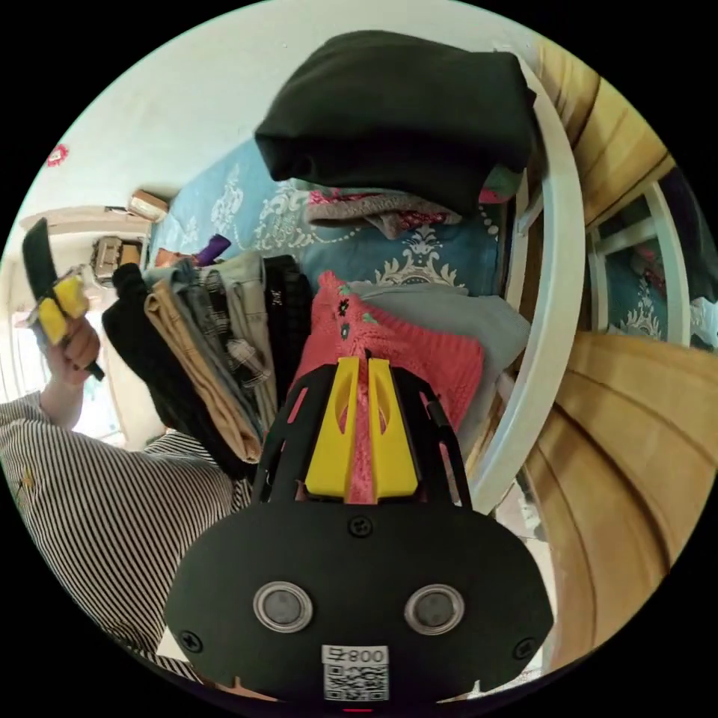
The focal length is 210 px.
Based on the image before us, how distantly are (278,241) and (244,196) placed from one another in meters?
0.334

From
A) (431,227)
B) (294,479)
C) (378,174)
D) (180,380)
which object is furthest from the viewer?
(431,227)

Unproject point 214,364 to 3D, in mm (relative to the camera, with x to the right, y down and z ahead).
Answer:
(-263, 0, 320)

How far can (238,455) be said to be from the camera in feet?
1.165

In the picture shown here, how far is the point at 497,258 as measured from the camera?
340mm

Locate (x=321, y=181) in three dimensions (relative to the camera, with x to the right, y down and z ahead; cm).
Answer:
(-5.2, -23.2, 20.4)

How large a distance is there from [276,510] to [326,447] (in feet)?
0.094

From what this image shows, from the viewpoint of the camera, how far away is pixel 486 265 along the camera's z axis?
1.155 feet

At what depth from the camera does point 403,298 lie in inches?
13.93

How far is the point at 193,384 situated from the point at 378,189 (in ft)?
1.480

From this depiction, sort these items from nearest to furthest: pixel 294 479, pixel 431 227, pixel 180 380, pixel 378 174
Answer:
pixel 294 479 → pixel 378 174 → pixel 180 380 → pixel 431 227

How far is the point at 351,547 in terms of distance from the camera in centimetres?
3.9

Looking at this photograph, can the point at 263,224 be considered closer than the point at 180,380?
No

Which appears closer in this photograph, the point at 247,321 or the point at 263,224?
the point at 247,321

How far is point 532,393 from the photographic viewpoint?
14.9cm

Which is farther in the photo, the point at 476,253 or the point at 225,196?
the point at 225,196

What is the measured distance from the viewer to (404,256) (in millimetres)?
407

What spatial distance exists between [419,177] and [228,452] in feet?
1.711

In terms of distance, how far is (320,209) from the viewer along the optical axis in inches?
12.96

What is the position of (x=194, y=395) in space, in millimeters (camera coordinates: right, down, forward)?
(-293, 54, 297)

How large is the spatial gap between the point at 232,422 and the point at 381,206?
47.6 centimetres

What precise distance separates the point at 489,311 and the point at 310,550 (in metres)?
0.379

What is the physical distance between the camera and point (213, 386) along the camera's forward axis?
0.327 meters
